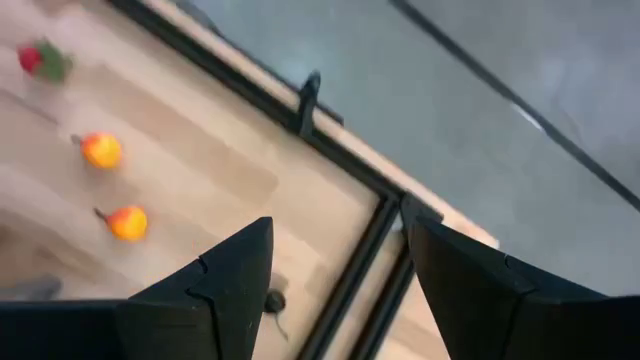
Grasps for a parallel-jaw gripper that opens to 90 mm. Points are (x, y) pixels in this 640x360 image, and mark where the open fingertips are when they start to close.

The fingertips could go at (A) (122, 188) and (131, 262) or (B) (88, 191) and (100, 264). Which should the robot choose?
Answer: A

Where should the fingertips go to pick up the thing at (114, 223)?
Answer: [[124, 198], [128, 251]]

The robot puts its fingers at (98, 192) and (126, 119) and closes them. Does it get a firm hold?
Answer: Yes

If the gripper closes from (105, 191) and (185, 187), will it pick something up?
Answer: No

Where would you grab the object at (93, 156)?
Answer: [[86, 173], [123, 132]]

